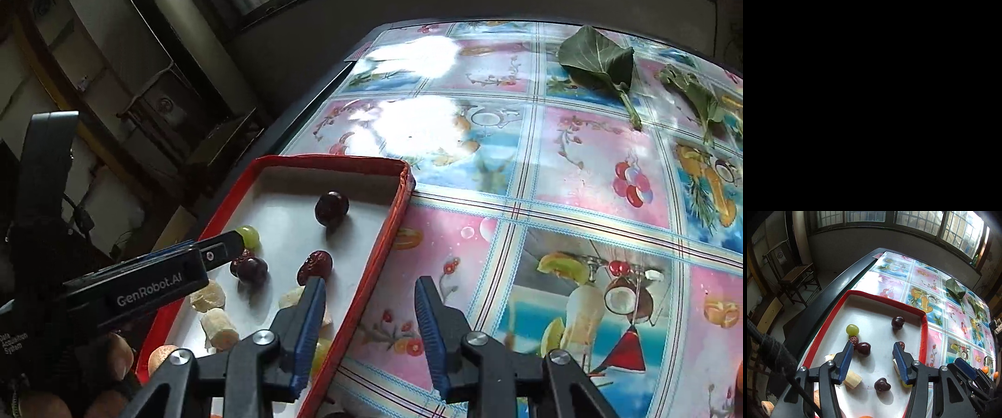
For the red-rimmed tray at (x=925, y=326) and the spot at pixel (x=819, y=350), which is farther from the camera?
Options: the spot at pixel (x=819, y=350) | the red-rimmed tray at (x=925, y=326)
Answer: the red-rimmed tray at (x=925, y=326)
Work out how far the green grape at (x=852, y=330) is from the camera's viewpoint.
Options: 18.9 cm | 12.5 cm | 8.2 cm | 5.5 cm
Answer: 18.9 cm
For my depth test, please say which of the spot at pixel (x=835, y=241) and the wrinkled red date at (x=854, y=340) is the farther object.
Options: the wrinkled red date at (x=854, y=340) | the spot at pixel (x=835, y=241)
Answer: the spot at pixel (x=835, y=241)
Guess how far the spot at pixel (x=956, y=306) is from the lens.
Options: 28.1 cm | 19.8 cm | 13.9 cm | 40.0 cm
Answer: 28.1 cm
